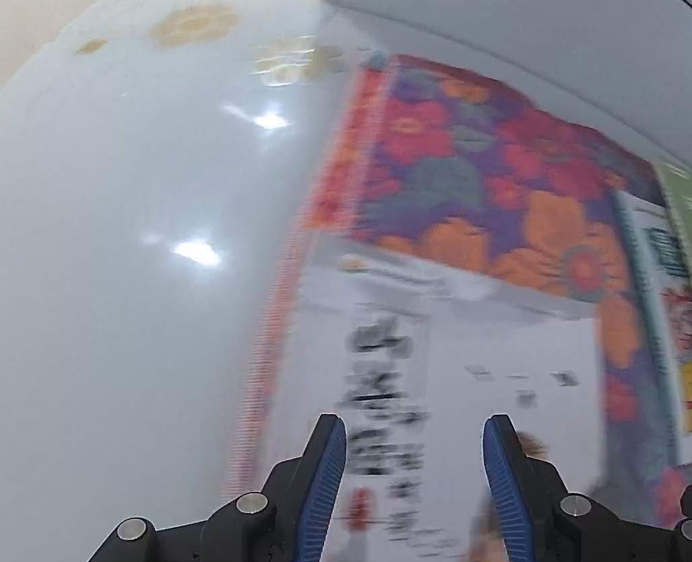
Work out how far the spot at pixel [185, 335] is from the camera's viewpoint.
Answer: Approximately 197 mm.
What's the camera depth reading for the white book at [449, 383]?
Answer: Approximately 187 mm.
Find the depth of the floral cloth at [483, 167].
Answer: Approximately 261 mm.
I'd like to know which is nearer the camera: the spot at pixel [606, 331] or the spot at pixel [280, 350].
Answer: The spot at pixel [280, 350].
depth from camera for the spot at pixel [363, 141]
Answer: Approximately 258 mm.
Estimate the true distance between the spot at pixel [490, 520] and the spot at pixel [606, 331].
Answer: Approximately 142 mm.
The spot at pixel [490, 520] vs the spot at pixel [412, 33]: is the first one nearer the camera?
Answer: Yes.
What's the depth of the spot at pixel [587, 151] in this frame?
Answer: Approximately 304 mm.
